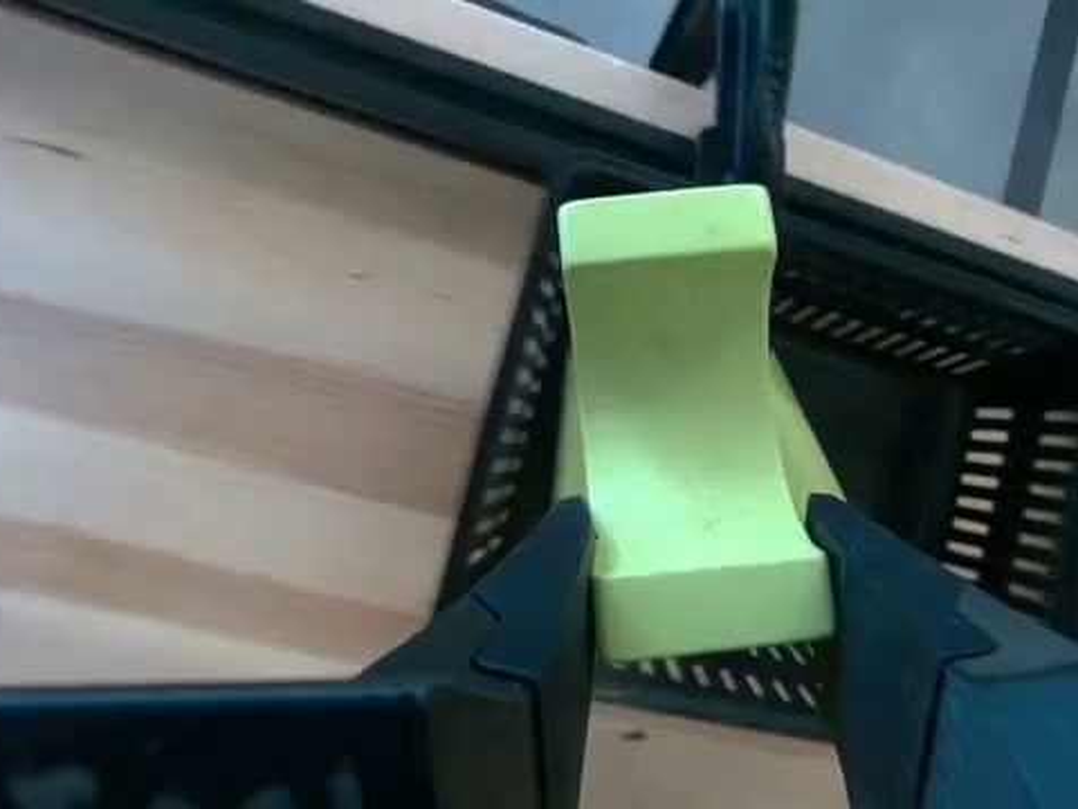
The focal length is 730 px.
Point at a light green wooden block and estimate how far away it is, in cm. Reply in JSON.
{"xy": [681, 428], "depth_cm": 10.7}
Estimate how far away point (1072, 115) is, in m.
1.151
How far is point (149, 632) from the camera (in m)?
0.187
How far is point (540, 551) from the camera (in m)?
0.087
